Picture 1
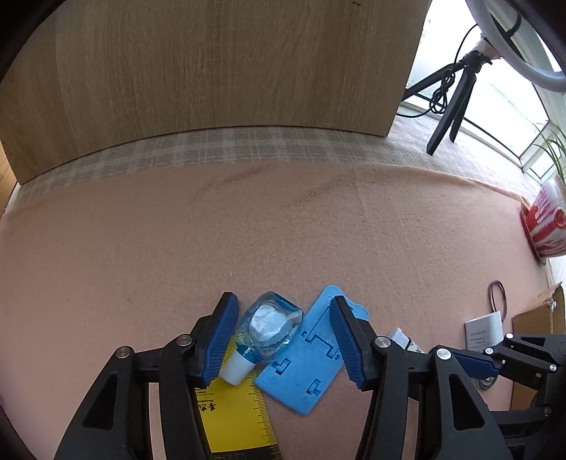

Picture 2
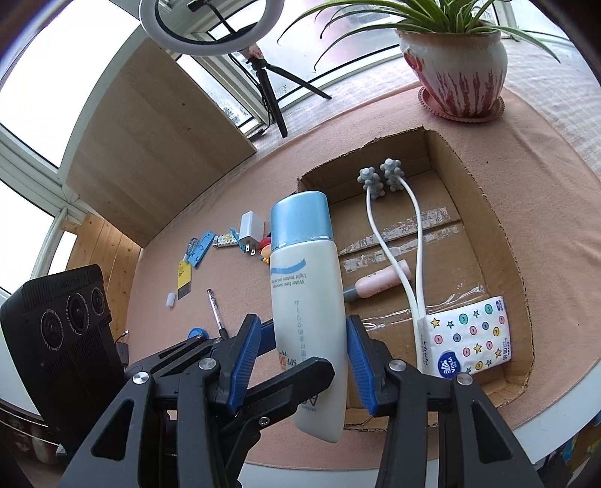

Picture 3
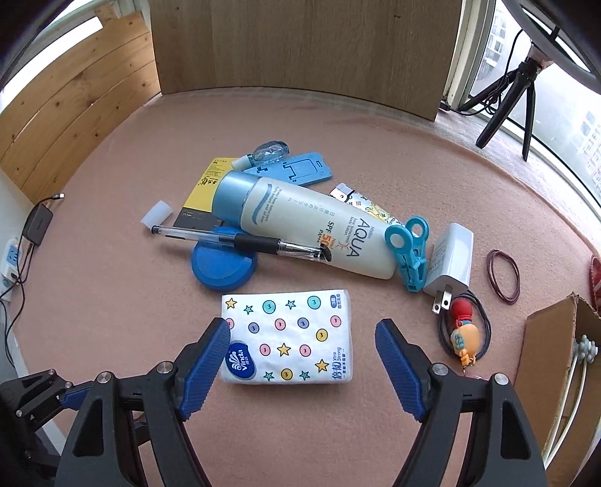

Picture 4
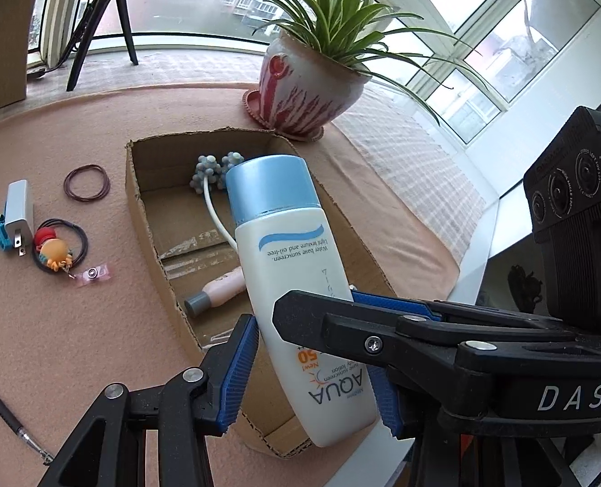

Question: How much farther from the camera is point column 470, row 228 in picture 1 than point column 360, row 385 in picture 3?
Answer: 2.2 inches

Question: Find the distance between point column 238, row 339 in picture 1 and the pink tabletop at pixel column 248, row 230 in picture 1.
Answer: 2.8 inches

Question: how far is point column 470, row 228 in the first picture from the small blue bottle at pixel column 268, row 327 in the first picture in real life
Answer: 9.9 inches

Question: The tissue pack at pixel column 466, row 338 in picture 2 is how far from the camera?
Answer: 5.1 inches

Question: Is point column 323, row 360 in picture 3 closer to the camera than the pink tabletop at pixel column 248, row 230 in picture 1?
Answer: Yes

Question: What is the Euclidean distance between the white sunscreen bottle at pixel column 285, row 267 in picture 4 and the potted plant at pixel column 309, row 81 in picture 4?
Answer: 11.9 inches

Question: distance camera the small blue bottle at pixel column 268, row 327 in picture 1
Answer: 4.1 inches

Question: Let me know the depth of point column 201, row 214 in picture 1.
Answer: 5.7 inches

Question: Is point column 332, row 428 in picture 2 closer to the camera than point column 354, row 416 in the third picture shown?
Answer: Yes

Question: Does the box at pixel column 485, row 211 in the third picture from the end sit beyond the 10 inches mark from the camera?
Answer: No

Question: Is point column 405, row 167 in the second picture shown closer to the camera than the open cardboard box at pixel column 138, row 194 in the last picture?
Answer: No

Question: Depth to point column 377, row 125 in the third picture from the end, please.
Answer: 12.6 inches

